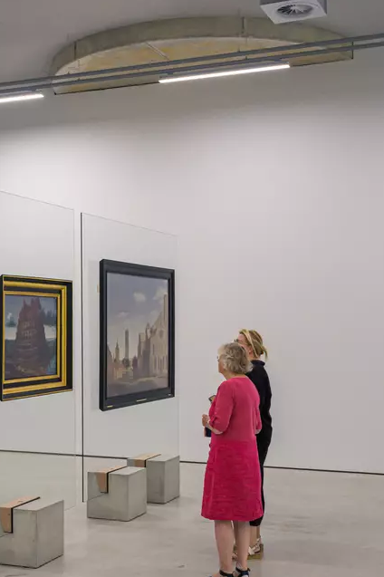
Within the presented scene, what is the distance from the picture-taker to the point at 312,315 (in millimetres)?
9265

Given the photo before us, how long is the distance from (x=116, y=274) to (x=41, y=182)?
13.3 feet

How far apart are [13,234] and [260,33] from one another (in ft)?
13.9

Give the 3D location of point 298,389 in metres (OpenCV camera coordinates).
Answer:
(1.22, 1.15, 9.28)

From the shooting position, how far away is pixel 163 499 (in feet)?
24.2

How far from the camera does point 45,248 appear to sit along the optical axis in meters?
6.14

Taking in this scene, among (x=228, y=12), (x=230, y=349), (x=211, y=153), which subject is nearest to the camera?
(x=230, y=349)

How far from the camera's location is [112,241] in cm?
698

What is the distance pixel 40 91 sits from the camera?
10400mm

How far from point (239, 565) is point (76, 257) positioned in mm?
5697

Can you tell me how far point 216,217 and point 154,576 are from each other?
525 centimetres

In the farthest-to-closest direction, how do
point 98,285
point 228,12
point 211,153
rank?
1. point 211,153
2. point 228,12
3. point 98,285

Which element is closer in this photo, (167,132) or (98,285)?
(98,285)

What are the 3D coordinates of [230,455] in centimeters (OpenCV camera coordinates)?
(23, 101, 491)

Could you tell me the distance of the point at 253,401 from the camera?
500 cm

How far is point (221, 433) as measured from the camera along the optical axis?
4915 millimetres

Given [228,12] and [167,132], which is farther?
[167,132]

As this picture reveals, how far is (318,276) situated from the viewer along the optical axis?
926 cm

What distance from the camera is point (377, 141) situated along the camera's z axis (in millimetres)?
9082

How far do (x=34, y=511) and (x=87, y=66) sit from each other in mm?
5865

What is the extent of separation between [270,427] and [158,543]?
1247 millimetres

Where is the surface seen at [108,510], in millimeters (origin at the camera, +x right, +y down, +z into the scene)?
(-699, 1851, 6769)

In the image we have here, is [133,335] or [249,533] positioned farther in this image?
[133,335]
